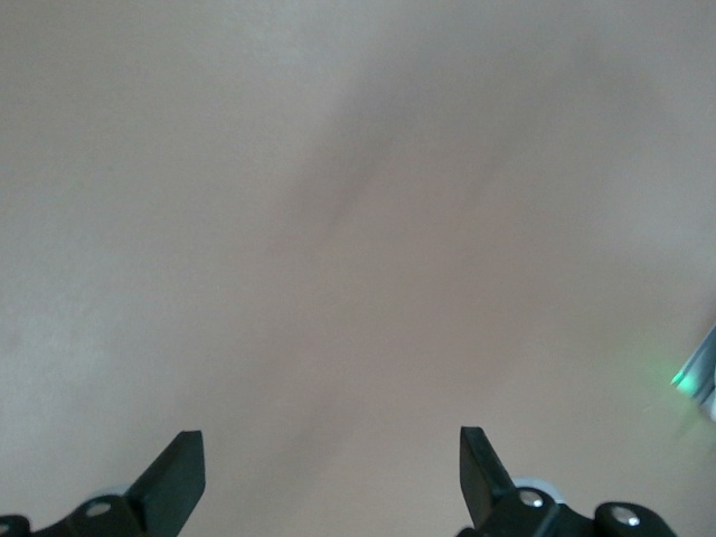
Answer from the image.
### Estimate how far from the lens the spot at pixel (491,93) is.
roughly 13.0 inches

### Say which is more distant from the camera: the spot at pixel (407,368) or the spot at pixel (203,115).
the spot at pixel (407,368)

### Check: the spot at pixel (309,261) nearer than 30 inches to camera? Return a boolean.
true

### Can you see whether the spot at pixel (582,78) or the spot at pixel (19,417) is farther from the camera?
the spot at pixel (582,78)

### Say whether the spot at pixel (391,514) is located less than 40 inches from the camera that shot this. Return a boolean.
true

